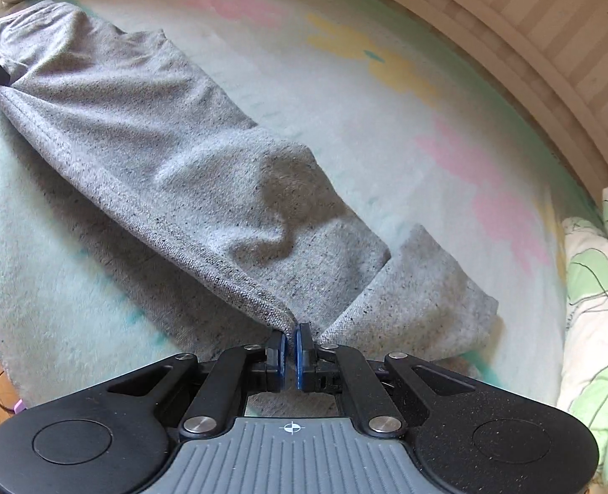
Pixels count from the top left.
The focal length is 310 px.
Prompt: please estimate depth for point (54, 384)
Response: approx. 131 mm

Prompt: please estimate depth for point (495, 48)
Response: approx. 840 mm

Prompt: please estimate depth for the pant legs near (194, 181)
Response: approx. 178 mm

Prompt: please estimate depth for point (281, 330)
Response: approx. 138 mm

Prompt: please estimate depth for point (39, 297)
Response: approx. 149 mm

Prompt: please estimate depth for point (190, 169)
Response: approx. 180 mm

